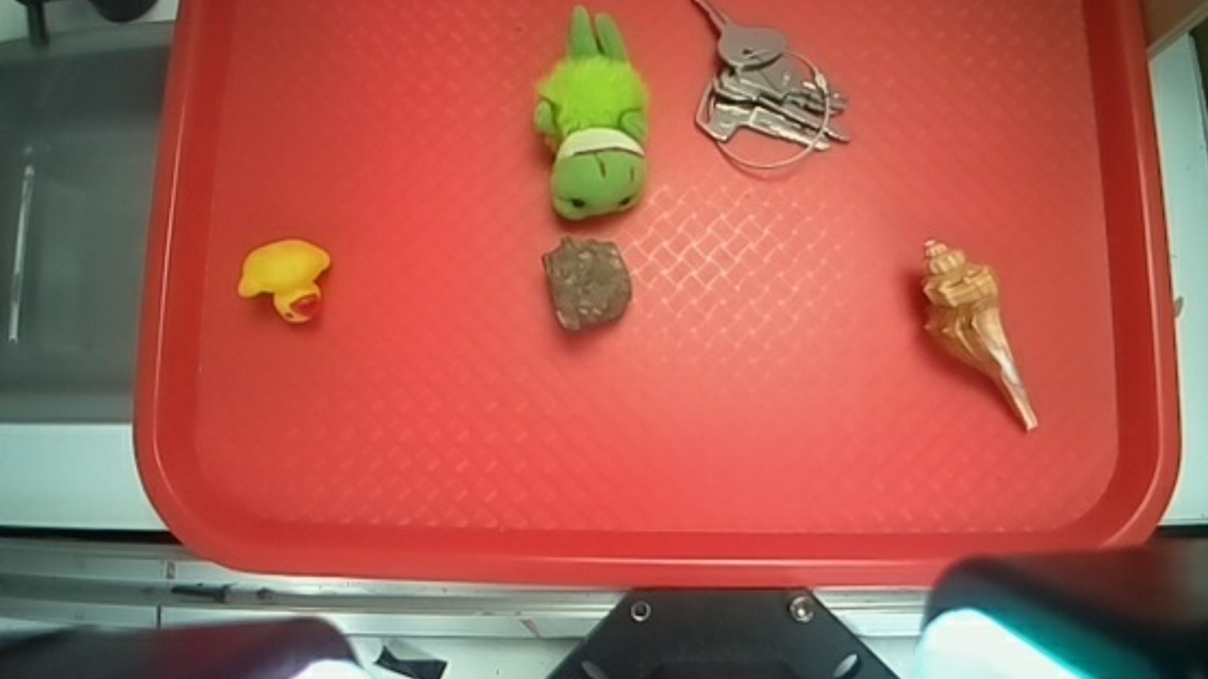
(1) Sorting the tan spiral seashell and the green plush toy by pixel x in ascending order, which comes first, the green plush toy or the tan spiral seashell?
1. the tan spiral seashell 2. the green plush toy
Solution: 2
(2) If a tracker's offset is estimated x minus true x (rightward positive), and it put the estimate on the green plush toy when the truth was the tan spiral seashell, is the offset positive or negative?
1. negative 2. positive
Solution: 1
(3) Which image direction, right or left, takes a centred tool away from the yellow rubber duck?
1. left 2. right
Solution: 2
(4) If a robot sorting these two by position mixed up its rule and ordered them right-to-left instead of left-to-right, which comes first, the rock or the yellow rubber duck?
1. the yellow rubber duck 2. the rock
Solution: 2
